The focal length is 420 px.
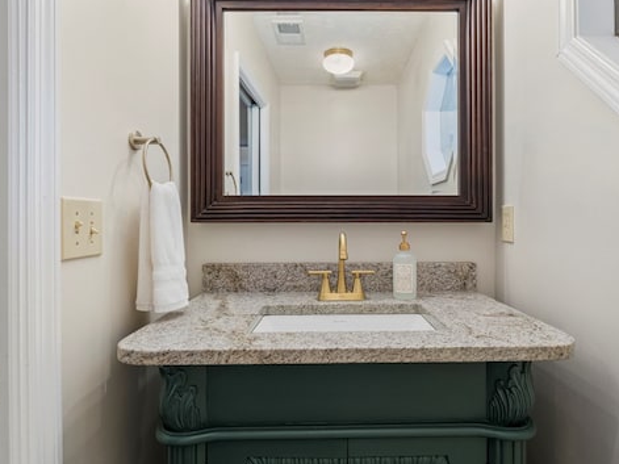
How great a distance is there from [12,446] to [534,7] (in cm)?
152

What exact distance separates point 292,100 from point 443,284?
2.60 feet

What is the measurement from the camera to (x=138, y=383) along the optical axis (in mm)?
1174

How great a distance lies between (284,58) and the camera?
1.41 m

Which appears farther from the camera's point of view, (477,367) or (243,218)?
(243,218)

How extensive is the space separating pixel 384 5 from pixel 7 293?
129 centimetres

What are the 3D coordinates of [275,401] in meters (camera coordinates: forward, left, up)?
(0.87, 0.07, -0.34)

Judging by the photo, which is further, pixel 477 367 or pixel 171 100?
pixel 171 100

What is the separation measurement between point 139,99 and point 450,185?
3.14 ft

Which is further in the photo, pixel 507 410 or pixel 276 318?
pixel 276 318

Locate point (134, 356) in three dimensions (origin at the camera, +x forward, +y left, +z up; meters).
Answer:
(0.81, 0.32, -0.23)

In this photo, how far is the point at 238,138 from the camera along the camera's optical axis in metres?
1.41

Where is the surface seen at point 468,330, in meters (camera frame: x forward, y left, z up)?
(0.90, -0.35, -0.21)

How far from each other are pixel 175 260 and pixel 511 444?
853 millimetres

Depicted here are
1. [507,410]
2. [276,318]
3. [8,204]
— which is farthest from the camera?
[276,318]

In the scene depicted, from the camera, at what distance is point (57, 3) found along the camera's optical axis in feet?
2.53

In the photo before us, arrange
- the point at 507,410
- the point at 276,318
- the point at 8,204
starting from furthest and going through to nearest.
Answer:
the point at 276,318 → the point at 507,410 → the point at 8,204

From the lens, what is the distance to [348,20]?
138 cm

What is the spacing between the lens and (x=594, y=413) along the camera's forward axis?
0.88 m

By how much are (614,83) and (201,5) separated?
1193mm

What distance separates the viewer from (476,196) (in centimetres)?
134

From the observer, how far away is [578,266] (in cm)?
93

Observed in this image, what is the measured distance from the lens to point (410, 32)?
1.37 m
